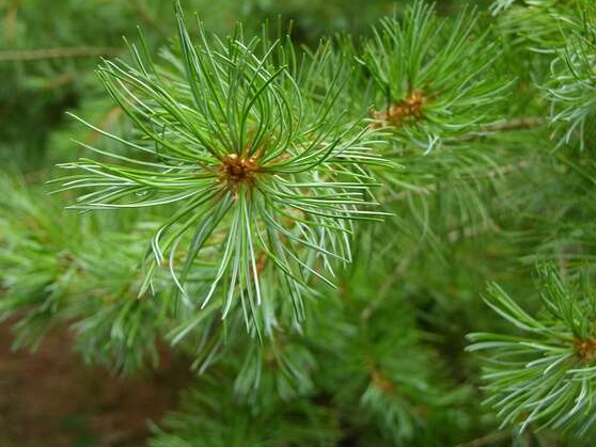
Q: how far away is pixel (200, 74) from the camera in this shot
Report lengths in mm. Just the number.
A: 390
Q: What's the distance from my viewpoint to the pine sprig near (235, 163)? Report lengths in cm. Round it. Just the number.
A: 40
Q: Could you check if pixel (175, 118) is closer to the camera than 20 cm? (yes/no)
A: no
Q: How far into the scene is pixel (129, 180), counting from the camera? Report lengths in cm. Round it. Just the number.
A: 39
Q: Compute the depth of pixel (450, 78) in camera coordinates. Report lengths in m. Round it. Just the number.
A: 0.49
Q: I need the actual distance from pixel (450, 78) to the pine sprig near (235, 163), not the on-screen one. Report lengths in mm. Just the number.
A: 135
